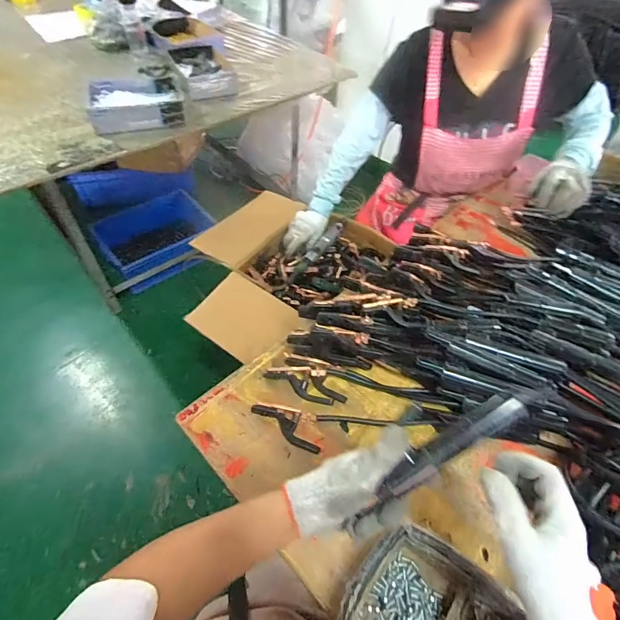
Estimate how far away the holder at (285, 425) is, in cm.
59.2
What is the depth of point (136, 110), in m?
1.105
